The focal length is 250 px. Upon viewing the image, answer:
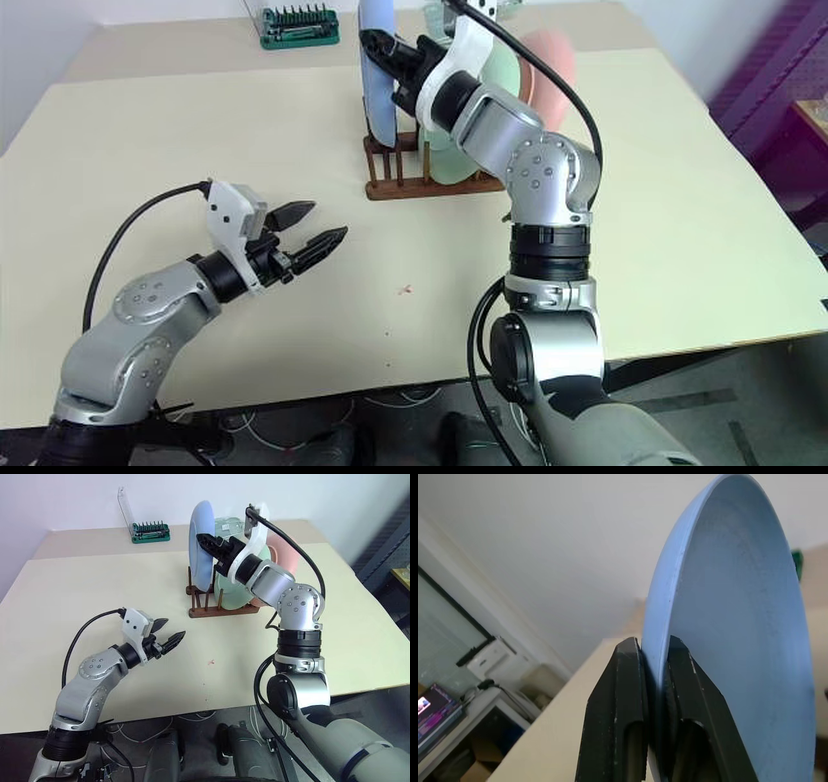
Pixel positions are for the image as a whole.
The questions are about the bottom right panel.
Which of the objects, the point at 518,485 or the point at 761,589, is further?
the point at 518,485

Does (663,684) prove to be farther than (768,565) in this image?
No

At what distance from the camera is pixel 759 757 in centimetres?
16.1

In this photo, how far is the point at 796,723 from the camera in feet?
0.581

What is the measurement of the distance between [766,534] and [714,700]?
153mm

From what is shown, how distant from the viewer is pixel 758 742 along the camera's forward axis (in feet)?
0.547

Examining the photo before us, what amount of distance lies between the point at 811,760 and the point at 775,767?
0.85 inches

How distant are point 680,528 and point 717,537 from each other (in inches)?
2.57

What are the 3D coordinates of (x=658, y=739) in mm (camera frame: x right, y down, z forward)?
(10, 30, 67)

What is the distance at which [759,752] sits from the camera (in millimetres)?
163

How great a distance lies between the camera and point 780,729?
17.8 cm

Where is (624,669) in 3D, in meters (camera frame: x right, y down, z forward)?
(0.001, 0.011, 0.069)

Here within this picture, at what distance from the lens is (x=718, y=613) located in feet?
0.484

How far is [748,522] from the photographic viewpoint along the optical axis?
6.10 inches

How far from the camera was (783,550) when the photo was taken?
0.179m

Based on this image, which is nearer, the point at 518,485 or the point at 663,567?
the point at 663,567

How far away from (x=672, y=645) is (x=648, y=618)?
0.038 feet
